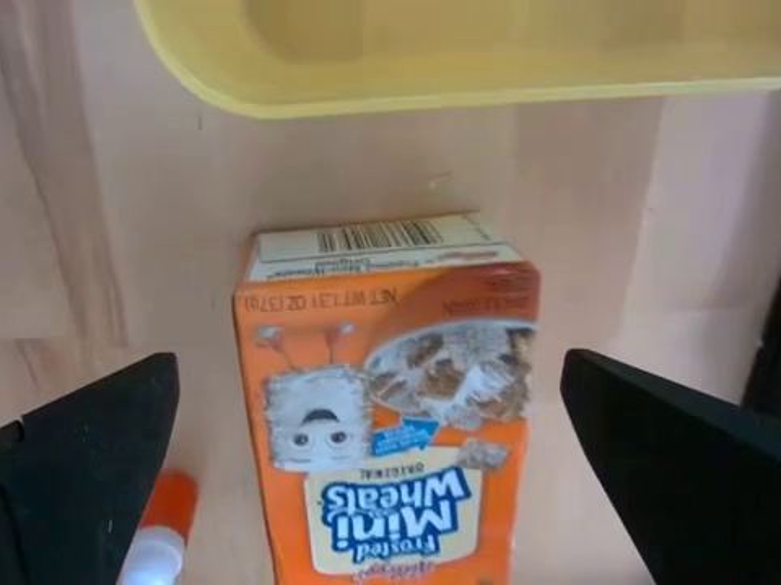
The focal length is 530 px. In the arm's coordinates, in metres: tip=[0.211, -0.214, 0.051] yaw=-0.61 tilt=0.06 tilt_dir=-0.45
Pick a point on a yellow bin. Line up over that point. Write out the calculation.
Yellow bin: at (467, 57)
Where the gripper would land: (371, 337)
Error right in the image ≈ 0.030 m
Error up in the image ≈ 0.066 m
Image right, in the arm's axes = (cos(yaw), sin(yaw)) = (cos(-0.61), sin(-0.61)) = (0.820, -0.573)
Image up, in the arm's axes = (-sin(yaw), cos(yaw)) = (0.573, 0.820)
Move = error right * image right + error up * image up = 0.030 * (0.820, -0.573) + 0.066 * (0.573, 0.820) = (0.062, 0.037) m
Target = tip + move = (0.211, -0.214) + (0.062, 0.037) = (0.273, -0.177) m
Distance to move = sqrt(0.062^2 + 0.037^2) = 0.072 m
Lined up to begin with (within 0.02 m)? 0.072 >= 0.02, so no
